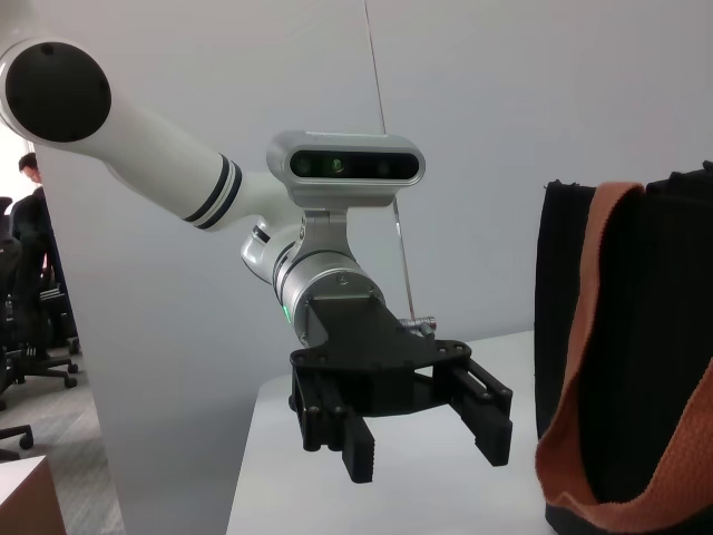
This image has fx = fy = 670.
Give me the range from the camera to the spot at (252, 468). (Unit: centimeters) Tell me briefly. 56.7 centimeters, roughly.
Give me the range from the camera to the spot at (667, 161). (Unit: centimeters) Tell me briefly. 81.3 centimeters, roughly.
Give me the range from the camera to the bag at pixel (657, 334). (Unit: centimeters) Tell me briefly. 29.1 centimeters, roughly.
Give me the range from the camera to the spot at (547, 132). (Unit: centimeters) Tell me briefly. 79.5 centimeters, roughly.
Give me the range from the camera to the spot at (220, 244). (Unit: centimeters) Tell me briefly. 77.7 centimeters, roughly.
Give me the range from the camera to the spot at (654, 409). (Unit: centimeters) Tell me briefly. 29.3 centimeters, roughly.
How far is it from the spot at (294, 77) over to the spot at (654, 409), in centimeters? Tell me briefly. The distance is about 57.4 centimeters.
